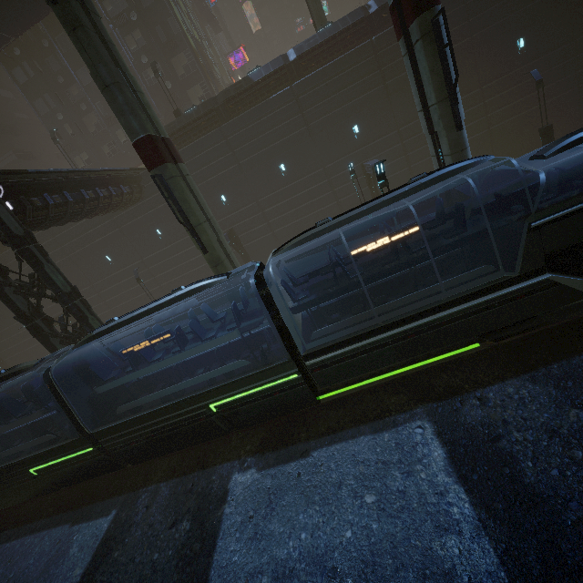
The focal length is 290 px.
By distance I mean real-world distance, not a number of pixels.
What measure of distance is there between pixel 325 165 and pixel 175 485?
2238cm

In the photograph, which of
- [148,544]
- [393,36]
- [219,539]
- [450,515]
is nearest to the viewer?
[450,515]

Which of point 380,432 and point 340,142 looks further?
point 340,142

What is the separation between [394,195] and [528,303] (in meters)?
4.63

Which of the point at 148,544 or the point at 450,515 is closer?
the point at 450,515

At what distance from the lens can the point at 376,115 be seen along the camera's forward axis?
70.7 feet

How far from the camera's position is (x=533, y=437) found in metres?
7.06

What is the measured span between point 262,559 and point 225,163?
2349 centimetres

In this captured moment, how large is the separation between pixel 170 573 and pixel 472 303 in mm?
11106

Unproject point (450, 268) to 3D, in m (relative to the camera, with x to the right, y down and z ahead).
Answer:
(5.53, -0.81, 10.15)

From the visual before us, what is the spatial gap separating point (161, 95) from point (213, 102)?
1206 centimetres

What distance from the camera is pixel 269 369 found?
29.6 feet

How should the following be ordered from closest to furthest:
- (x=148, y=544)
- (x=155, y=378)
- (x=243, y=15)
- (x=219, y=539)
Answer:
(x=219, y=539)
(x=148, y=544)
(x=155, y=378)
(x=243, y=15)

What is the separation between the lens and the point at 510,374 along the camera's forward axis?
343 inches

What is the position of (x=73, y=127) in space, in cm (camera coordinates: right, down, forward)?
(-2344, -1756, 3131)

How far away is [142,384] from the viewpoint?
11602 millimetres

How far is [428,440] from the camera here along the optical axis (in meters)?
8.12

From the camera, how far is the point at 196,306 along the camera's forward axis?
90.1 ft

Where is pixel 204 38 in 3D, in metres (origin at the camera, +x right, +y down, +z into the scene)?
(-11.48, -33.36, 38.47)

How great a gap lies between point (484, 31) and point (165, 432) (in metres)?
29.4

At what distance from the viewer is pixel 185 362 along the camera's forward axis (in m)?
11.6

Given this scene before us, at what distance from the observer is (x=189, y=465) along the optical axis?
37.5ft

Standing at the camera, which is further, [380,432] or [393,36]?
[393,36]
